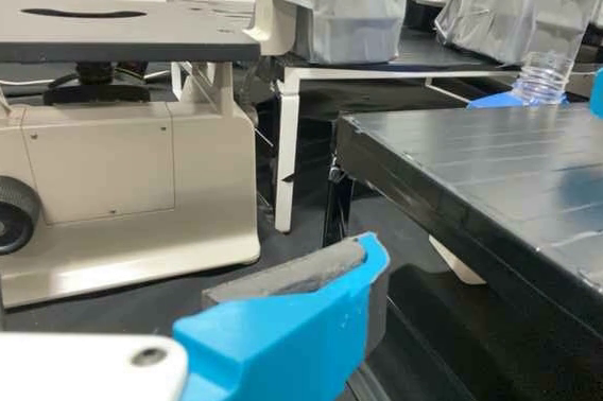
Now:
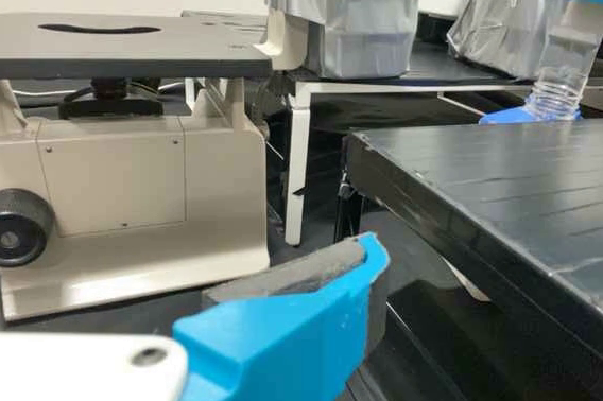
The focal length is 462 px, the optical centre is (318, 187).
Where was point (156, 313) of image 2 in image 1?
[148, 301]
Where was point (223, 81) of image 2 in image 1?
[211, 66]
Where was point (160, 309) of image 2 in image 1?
[152, 297]
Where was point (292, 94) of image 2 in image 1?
[281, 80]
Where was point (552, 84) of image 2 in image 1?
[539, 69]
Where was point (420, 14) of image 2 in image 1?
[408, 0]
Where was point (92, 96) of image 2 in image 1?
[77, 81]
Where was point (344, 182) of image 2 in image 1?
[334, 167]
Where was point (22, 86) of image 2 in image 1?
[6, 73]
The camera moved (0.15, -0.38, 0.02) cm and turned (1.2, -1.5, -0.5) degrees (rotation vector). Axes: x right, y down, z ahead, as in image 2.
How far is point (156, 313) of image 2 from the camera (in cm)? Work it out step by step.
Match in image 1: (148, 301)
Lens distortion: small
Without the rotation = (148, 301) rotated by (-1.2, 1.5, 0.5) degrees = (160, 309)
Parallax in x = 160 - 156 = 4 px, too small to triangulate
Depth ~ 34.7 cm
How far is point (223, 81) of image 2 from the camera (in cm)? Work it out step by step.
Match in image 1: (211, 66)
Lens distortion: small
Without the rotation = (211, 66) rotated by (-1.2, 1.5, 0.5) degrees = (225, 76)
Parallax in y = 76 - 81 = -5 px, too small to triangulate
Depth ~ 36.0 cm
